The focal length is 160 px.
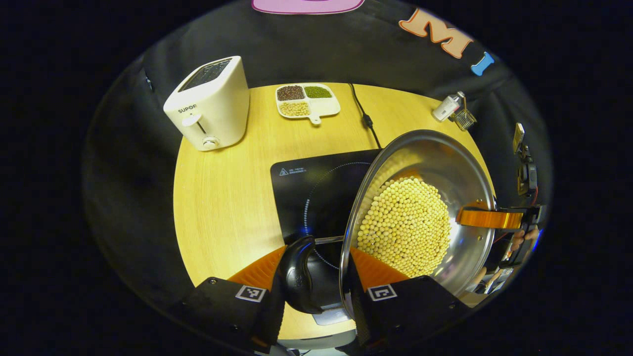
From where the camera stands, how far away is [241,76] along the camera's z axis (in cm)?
23.5

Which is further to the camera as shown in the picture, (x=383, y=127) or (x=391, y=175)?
(x=383, y=127)

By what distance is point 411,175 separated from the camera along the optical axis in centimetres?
22.7

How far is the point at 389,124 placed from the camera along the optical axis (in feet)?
1.246

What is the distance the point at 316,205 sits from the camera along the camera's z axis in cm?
22.1

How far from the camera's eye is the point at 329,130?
1.098 ft

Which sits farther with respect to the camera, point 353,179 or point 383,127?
point 383,127

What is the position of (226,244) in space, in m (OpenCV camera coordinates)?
(-0.160, 0.126, 0.226)

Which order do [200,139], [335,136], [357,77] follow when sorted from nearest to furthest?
1. [200,139]
2. [335,136]
3. [357,77]

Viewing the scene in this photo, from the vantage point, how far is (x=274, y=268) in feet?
0.332

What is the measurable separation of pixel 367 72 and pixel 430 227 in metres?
0.524

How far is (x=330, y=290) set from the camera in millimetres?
191

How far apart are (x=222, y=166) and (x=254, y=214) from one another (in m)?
0.129

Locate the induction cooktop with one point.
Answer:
(311,193)

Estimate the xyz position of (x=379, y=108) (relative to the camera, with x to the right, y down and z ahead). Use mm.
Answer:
(189, -249, 399)

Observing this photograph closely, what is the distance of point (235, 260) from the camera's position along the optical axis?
0.219m

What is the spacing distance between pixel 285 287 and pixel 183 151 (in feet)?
1.264

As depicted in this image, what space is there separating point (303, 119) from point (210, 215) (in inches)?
11.93
